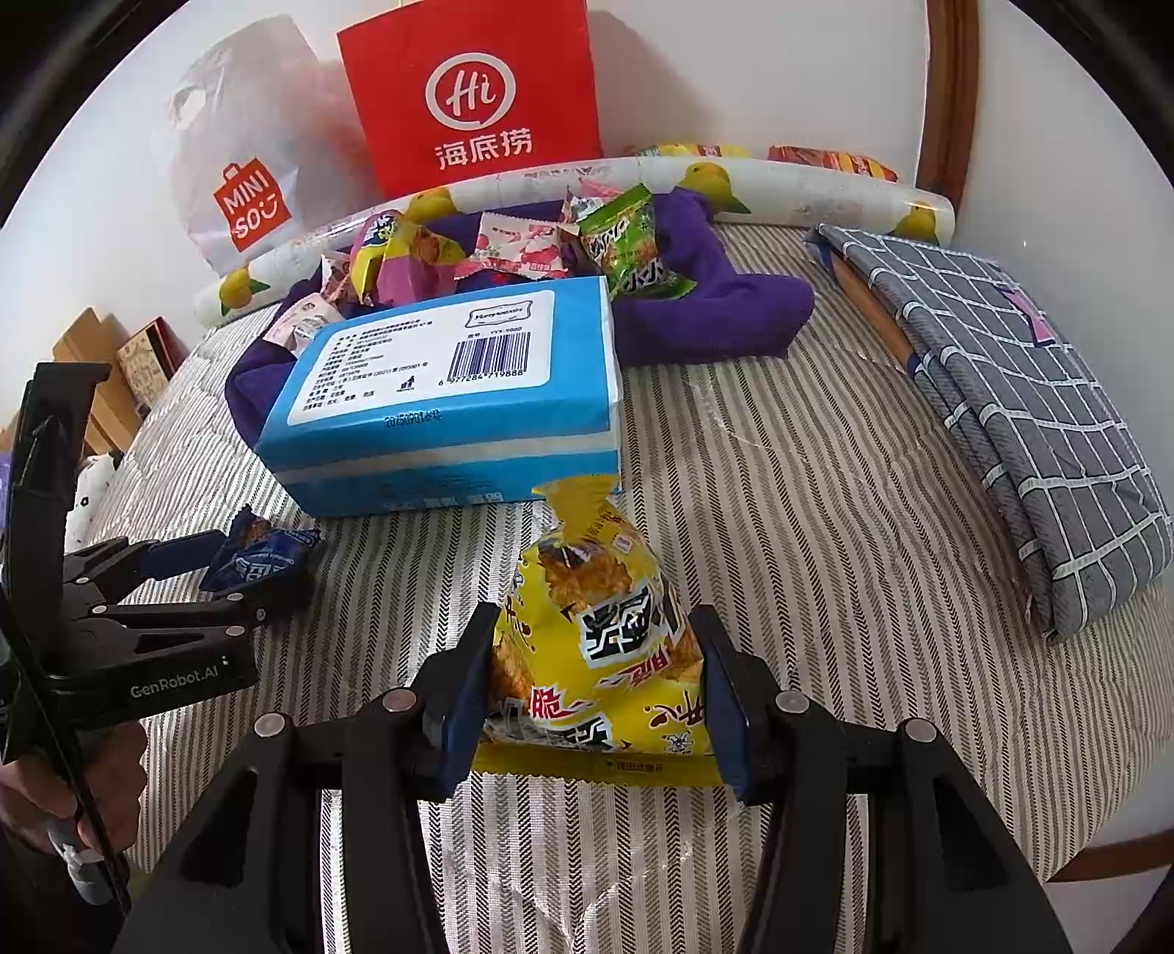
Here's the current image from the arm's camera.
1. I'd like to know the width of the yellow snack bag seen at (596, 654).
It measures about 4.5 cm.
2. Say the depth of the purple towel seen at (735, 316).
It's roughly 20.8 cm from the lens.
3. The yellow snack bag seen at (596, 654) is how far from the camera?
It's roughly 8.9 cm from the lens.
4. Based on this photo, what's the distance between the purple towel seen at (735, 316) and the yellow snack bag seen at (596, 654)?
I'd say 18.6 cm.
